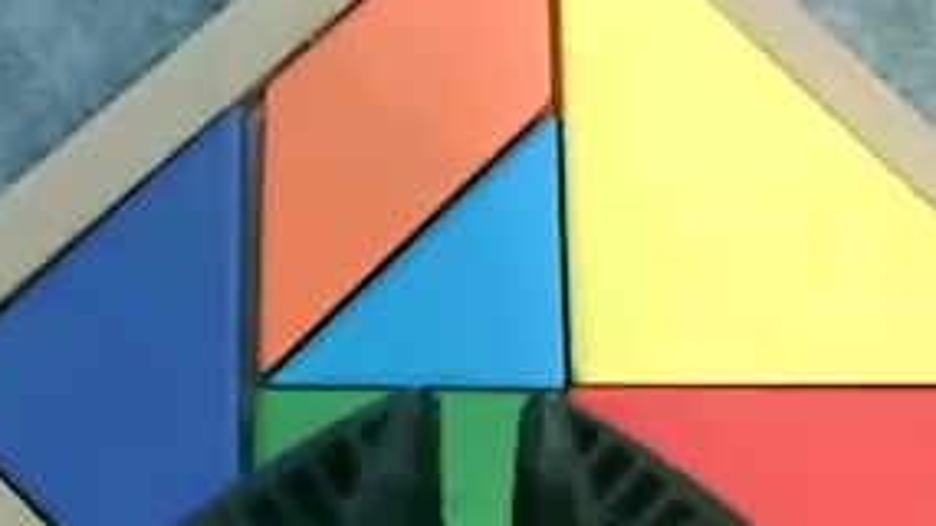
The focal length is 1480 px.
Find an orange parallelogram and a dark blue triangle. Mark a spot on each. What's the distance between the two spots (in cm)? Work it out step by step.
Orange parallelogram: pixel (412, 77), depth ~ 18.4 cm
Dark blue triangle: pixel (116, 376), depth ~ 16.7 cm
Difference in the image plane ~ 4.7 cm
Depth difference = 18.4 - 16.7 = 1.7 cm
Distance = sqrt(difference in the image plane**2 + depth difference**2) = sqrt(4.7**2 + 1.7**2) = 5.0 cm
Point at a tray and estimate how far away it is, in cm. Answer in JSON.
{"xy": [31, 225], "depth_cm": 17.1}
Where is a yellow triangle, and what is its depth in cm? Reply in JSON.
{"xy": [743, 192], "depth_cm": 18.6}
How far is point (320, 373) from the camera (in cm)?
17.0
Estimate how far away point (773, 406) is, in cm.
17.9
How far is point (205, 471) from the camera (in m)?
0.165
